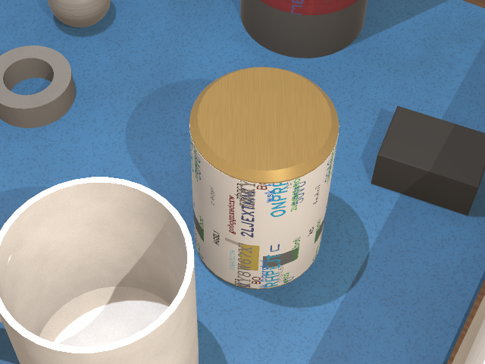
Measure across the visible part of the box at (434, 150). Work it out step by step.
Real span ≈ 5.0 cm
Edge pixels: (418, 199), (444, 120)
Apparent span = √((444 − 418)² + (199 − 120)²) = 83 px
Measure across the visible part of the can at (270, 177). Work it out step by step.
Real span ≈ 7.1 cm
Edge pixels: (192, 177), (330, 177)
Apparent span = 330 − 192 = 138 px
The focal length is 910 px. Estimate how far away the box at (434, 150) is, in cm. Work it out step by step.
Depth = focal length × real span / apparent span = 910 × 5.0 / 83 = 54.8 cm
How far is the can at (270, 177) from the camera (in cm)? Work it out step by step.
Depth = focal length × real span / apparent span = 910 × 7.1 / 138 = 46.8 cm
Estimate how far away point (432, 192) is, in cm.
54.4
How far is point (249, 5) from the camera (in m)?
0.614
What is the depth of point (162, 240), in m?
0.453
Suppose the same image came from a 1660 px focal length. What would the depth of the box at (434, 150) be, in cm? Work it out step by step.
Depth = focal length × real span / apparent span = 1660 × 5.0 / 83 = 100.0 cm
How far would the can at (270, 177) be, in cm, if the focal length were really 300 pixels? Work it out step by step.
Depth = focal length × real span / apparent span = 300 × 7.1 / 138 = 15.4 cm
